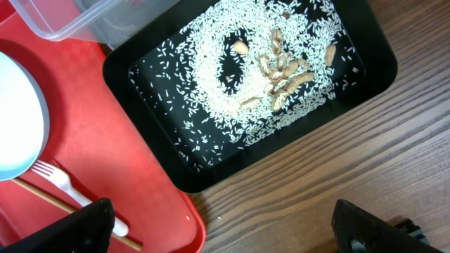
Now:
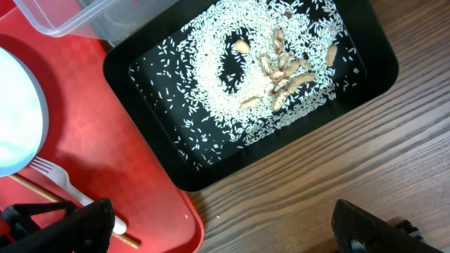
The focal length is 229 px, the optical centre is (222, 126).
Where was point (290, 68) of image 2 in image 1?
[289, 68]
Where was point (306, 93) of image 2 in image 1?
[306, 93]
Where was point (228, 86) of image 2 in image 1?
[227, 87]
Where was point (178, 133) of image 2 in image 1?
[179, 135]
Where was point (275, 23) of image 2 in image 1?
[273, 24]
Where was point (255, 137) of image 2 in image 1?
[255, 137]
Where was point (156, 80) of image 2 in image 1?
[156, 82]
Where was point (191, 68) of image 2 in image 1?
[190, 70]
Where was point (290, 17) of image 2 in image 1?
[288, 18]
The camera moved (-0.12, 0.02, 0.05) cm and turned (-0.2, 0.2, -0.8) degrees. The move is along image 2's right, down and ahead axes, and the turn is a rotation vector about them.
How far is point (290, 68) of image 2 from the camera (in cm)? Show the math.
In image 1: (289, 68)
Lens distortion: small
Corrected for the turn = (289, 68) rotated by (0.2, -0.2, 0.8) degrees = (289, 68)
Disparity in x = 289 − 290 = -1 px, too small to triangulate
Depth by eye ≈ 26.7 cm
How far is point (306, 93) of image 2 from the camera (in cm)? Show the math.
In image 1: (306, 93)
Lens distortion: small
Corrected for the turn = (306, 93) rotated by (0.2, -0.2, 0.8) degrees = (306, 93)
Disparity in x = 306 − 306 = 0 px, too small to triangulate
Depth by eye ≈ 27.2 cm
